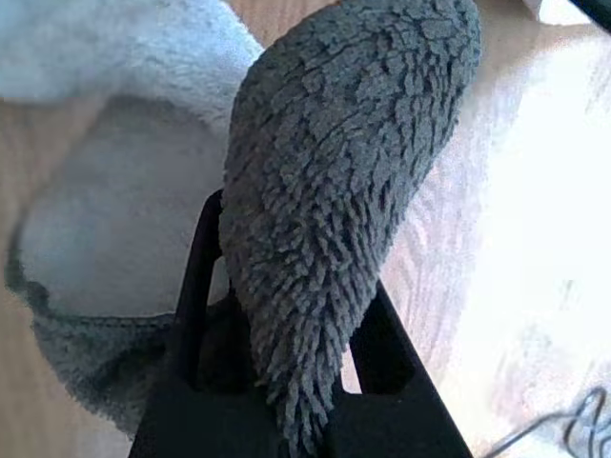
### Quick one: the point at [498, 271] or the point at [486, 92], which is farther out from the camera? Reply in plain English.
The point at [498, 271] lies farther out.

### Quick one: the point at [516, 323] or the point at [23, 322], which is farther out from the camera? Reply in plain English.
The point at [516, 323] lies farther out.

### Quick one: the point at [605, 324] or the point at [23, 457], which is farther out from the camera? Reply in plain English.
The point at [605, 324] lies farther out.

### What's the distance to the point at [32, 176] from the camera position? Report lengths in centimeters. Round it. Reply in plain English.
Depth: 27 cm.

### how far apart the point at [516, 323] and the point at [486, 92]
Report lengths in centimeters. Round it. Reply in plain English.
32 cm

